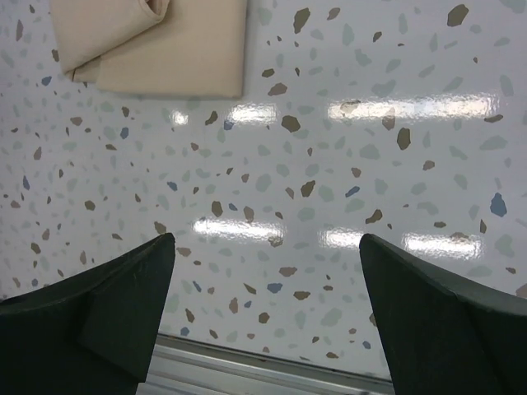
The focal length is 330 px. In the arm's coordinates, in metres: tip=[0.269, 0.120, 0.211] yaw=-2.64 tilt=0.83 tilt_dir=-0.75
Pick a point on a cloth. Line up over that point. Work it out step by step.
Cloth: at (90, 28)
Spot straight below the gripper: (332, 201)
Gap right in the image ~ -0.259 m
Gap up in the image ~ 0.189 m
Image right, in the arm's axes = (cos(yaw), sin(yaw)) = (cos(-2.64), sin(-2.64)) = (-0.877, -0.481)
Image up, in the arm's axes = (-sin(yaw), cos(yaw)) = (0.481, -0.877)
Move = gap right * image right + gap up * image up = -0.259 * (-0.877, -0.481) + 0.189 * (0.481, -0.877) = (0.318, -0.041) m
New position = tip + move = (0.269, 0.120) + (0.318, -0.041) = (0.587, 0.079) m
Distance to move = sqrt(0.318**2 + (-0.041)**2) = 0.321 m
Lined up already (within 0.02 m)? 0.321 >= 0.02, so no
